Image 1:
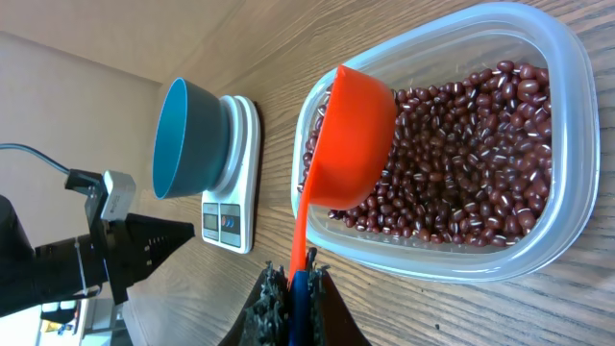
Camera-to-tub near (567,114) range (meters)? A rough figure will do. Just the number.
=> 0.10
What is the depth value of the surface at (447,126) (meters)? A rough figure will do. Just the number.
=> 0.18
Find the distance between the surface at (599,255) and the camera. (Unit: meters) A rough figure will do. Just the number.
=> 0.14
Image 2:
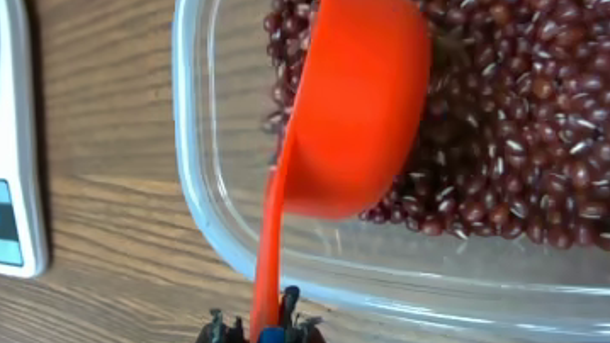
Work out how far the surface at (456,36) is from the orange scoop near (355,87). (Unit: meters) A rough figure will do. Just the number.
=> 0.06
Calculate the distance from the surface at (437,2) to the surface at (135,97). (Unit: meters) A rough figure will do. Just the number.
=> 0.17
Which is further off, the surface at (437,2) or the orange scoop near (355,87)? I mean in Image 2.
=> surface at (437,2)
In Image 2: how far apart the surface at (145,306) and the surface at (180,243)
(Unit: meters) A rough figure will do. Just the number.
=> 0.05
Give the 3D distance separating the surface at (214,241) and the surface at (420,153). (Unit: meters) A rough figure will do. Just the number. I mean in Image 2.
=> 0.07
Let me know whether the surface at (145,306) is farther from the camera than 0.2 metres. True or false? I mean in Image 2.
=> true
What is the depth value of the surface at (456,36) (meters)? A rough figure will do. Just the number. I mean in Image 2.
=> 0.18
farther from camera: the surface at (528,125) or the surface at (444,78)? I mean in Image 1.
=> surface at (444,78)
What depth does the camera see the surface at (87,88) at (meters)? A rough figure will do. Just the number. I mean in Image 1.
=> 0.98
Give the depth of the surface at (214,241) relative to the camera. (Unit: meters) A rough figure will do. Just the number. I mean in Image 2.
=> 0.17
